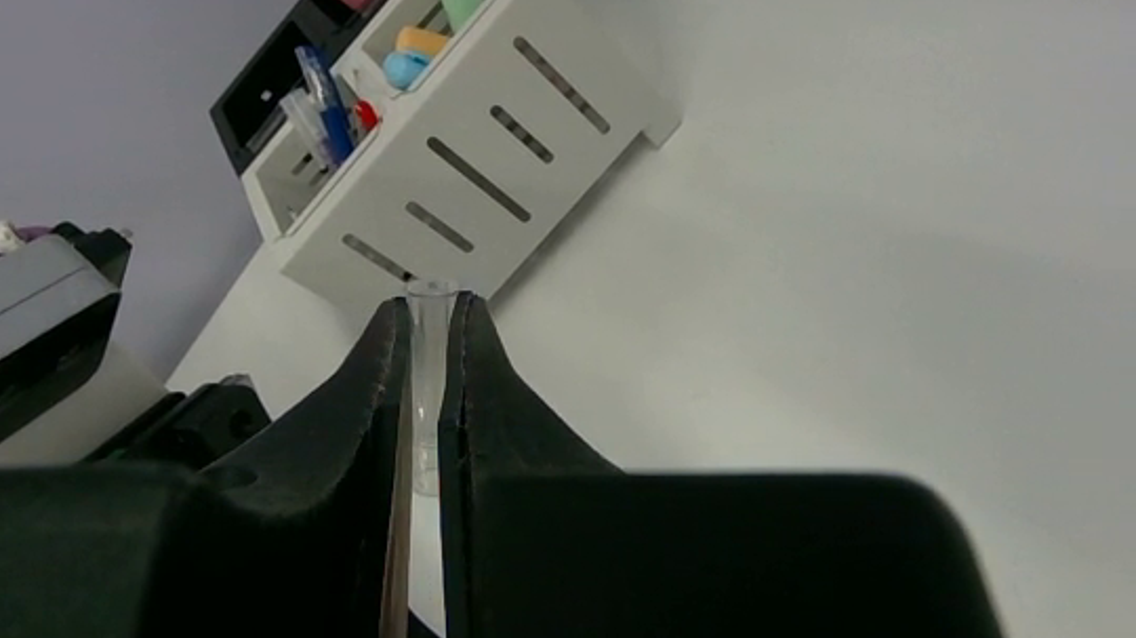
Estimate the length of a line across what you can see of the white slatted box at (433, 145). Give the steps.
Actual span ≈ 18.7 cm
Edge pixels: (289, 275), (582, 12)
Span in pixels = √((582 − 289)² + (275 − 12)²) = 394 px
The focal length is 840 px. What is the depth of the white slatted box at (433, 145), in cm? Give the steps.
Depth = focal length × actual span / span in pixels = 840 × 18.7 / 394 = 39.9 cm
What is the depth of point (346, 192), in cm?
39.0
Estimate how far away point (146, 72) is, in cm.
64.5
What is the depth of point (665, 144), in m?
0.452
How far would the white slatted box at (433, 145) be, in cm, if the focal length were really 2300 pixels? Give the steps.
Depth = focal length × actual span / span in pixels = 2300 × 18.7 / 394 = 109.2 cm
